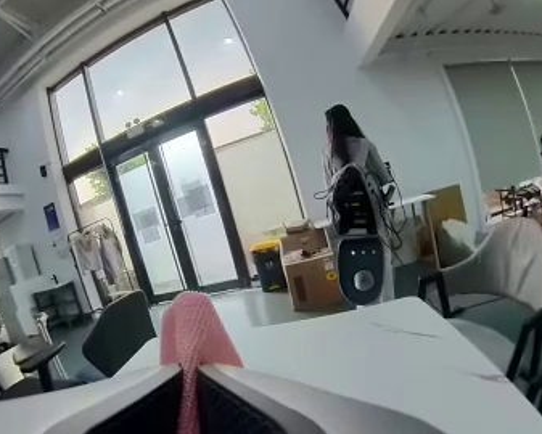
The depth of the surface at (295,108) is 274 cm.
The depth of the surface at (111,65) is 296 cm.
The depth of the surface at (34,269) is 282 cm.
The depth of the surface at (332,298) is 213 cm.
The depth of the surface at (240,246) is 306 cm.
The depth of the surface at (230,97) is 295 cm.
